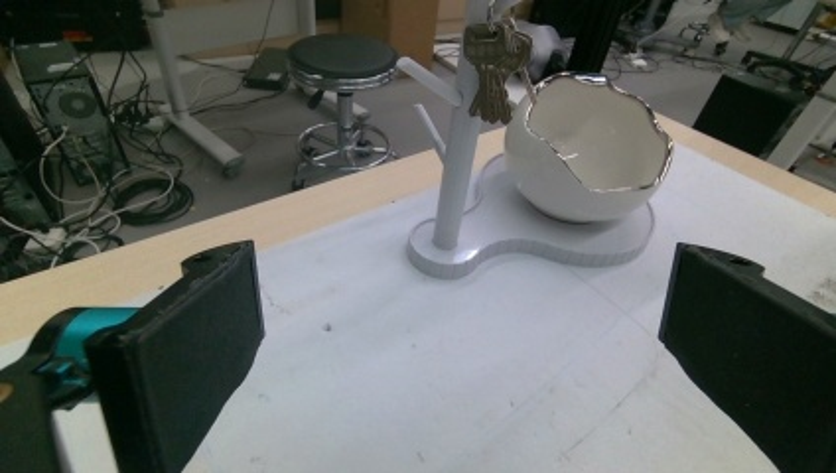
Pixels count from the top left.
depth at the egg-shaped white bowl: 0.402 m
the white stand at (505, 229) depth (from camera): 0.361 m
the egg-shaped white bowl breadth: 0.126 m
